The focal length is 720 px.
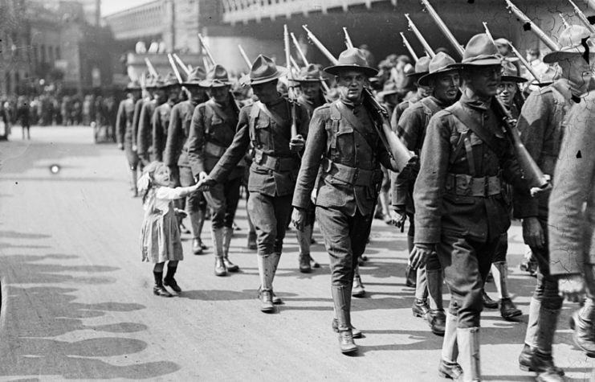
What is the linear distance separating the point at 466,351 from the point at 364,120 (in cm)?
211

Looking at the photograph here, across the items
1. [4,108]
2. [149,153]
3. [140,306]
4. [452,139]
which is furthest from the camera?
[4,108]

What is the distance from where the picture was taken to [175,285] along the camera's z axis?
7.42 metres

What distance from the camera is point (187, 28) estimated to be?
1463 cm

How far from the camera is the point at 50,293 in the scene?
738 cm

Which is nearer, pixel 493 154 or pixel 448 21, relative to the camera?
pixel 493 154

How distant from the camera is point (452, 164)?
15.3 feet

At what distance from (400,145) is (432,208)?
1.00m

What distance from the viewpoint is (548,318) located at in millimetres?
4836

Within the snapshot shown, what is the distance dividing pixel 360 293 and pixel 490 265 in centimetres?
255

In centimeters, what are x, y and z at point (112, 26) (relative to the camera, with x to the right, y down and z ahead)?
(-362, -323, 1414)

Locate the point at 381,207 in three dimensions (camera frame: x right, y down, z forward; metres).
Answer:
(1.45, 0.28, 12.39)

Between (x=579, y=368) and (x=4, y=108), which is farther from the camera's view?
(x=4, y=108)

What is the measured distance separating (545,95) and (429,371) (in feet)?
6.86

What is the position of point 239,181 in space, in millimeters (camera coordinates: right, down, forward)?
(-692, -115, 8633)

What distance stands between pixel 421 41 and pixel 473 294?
3.36 meters

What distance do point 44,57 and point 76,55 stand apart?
1.27 metres

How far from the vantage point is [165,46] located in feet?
53.5

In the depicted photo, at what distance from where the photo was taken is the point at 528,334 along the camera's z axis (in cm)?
514

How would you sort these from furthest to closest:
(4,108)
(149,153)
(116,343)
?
1. (4,108)
2. (149,153)
3. (116,343)

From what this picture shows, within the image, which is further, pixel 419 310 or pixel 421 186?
pixel 419 310

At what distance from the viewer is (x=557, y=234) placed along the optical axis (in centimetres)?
369

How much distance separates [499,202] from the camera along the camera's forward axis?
4.77 m
